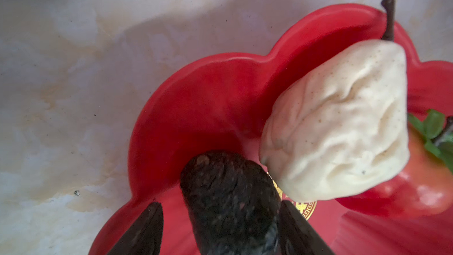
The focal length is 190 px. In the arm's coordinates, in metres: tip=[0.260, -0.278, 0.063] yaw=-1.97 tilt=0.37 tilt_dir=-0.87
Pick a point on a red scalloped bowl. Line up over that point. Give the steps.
Red scalloped bowl: pixel (208, 109)
Spot straight below the gripper: (217, 214)
Error right in the image ≈ -0.001 m
Error up in the image ≈ 0.045 m
Image right, in the arm's axes = (cos(yaw), sin(yaw)) = (cos(-1.97), sin(-1.97)) = (-0.389, -0.921)
Image up, in the arm's axes = (-sin(yaw), cos(yaw)) = (0.921, -0.389)
Move = error right × image right + error up × image up = -0.001 × (-0.389, -0.921) + 0.045 × (0.921, -0.389) = (0.042, -0.017) m
New position = tip + move = (0.260, -0.278) + (0.042, -0.017) = (0.302, -0.295) m
Length of the move = √(0.042² + (-0.017)²) = 0.045 m
Already lined up (within 0.02 m)? 0.045 ≥ 0.02, so no
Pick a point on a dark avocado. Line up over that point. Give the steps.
Dark avocado: pixel (229, 192)
Spot straight below the gripper: (217, 214)
Error right in the image ≈ 0.007 m
Error up in the image ≈ 0.008 m
Image right, in the arm's axes = (cos(yaw), sin(yaw)) = (cos(-1.97), sin(-1.97)) = (-0.389, -0.921)
Image up, in the arm's axes = (-sin(yaw), cos(yaw)) = (0.921, -0.389)
Move = error right × image right + error up × image up = 0.007 × (-0.389, -0.921) + 0.008 × (0.921, -0.389) = (0.005, -0.010) m
New position = tip + move = (0.260, -0.278) + (0.005, -0.010) = (0.265, -0.288) m
Length of the move = √(0.005² + (-0.010)²) = 0.011 m
Already lined up (within 0.02 m)? 0.011 < 0.02, so yes
